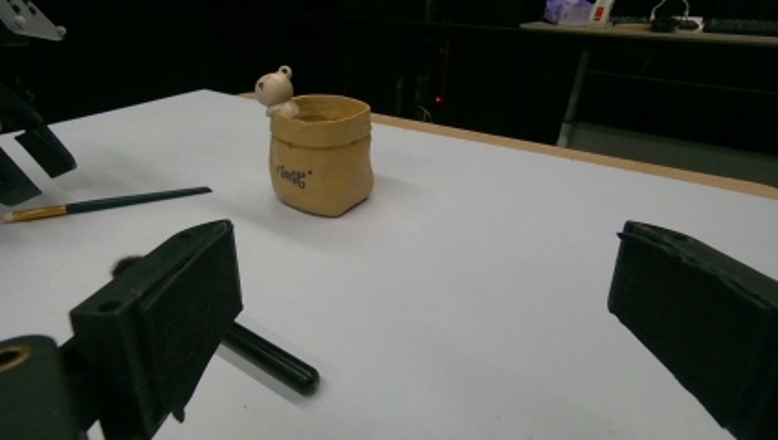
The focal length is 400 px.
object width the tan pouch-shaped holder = 8 centimetres.
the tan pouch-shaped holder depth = 28 centimetres.
